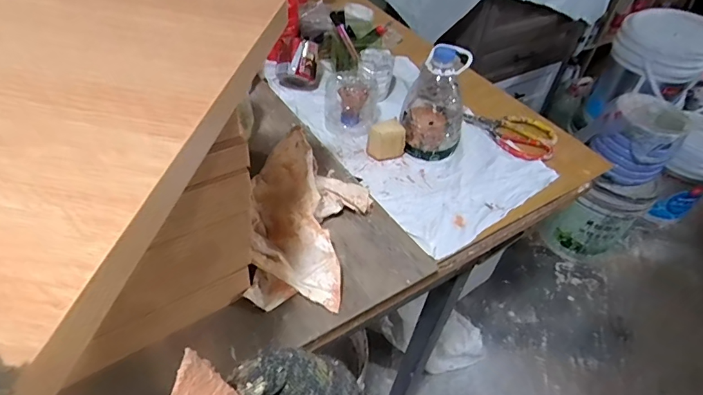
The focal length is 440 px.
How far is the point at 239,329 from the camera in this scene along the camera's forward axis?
18.78 inches

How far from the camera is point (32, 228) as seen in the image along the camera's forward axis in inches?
7.27

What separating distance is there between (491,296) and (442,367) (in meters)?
0.346

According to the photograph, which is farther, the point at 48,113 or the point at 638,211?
the point at 638,211

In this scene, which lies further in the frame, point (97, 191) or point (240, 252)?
point (240, 252)

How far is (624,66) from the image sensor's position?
1443mm

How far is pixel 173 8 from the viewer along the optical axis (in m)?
0.350

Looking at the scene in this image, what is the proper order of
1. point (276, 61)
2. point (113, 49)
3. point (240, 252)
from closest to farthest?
point (113, 49), point (240, 252), point (276, 61)

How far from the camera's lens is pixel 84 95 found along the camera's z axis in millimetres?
255

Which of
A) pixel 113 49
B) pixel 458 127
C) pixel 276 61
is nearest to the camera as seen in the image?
pixel 113 49

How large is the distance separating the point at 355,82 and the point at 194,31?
41.2cm

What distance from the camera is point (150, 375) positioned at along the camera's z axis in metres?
0.443

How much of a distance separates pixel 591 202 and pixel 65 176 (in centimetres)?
158.4

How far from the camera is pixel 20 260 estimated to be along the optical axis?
173 millimetres

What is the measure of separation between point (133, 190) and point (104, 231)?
0.98 inches

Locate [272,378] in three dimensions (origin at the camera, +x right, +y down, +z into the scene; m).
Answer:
(-0.039, 0.090, 0.217)

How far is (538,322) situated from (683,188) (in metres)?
0.768

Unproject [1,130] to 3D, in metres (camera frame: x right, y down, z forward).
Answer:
(-0.182, -0.035, 0.227)

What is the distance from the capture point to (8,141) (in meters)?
0.221

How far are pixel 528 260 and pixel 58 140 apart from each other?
165.5 centimetres

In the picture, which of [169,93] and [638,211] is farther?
[638,211]

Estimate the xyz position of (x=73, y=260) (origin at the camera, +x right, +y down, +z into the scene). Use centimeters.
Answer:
(-11.2, 2.5, 17.6)

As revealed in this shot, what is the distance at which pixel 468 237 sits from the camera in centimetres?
60.8
